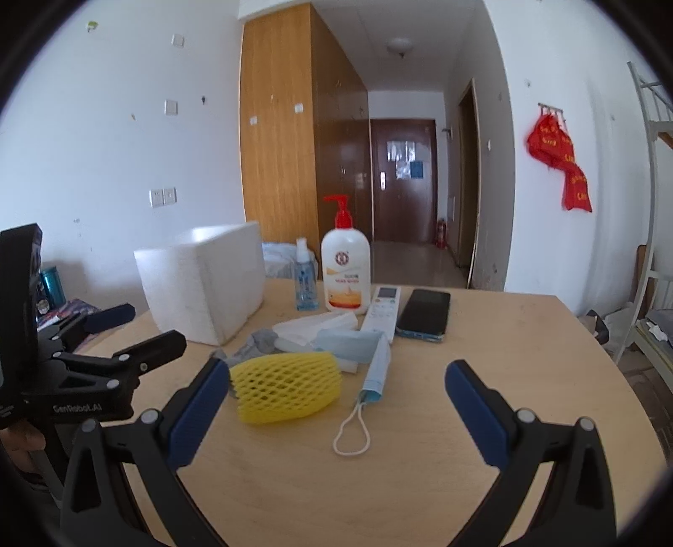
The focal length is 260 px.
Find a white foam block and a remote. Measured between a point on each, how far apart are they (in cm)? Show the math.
White foam block: pixel (202, 282), depth ≈ 32.2 cm
Remote: pixel (382, 314), depth ≈ 40.0 cm
Offset across the image ≈ 26.2 cm
Depth offset = 40.0 − 32.2 = 7.8 cm
Straight-line distance = √(offset across the image² + depth offset²) = √(26.2² + 7.8²) = 27.3 cm
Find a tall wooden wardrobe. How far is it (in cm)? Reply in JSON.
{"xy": [305, 109], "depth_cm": 142.6}
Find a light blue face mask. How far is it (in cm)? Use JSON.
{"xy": [370, 394], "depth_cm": 24.6}
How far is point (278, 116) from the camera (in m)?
1.484
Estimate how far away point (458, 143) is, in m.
2.549
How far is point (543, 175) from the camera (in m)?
1.078
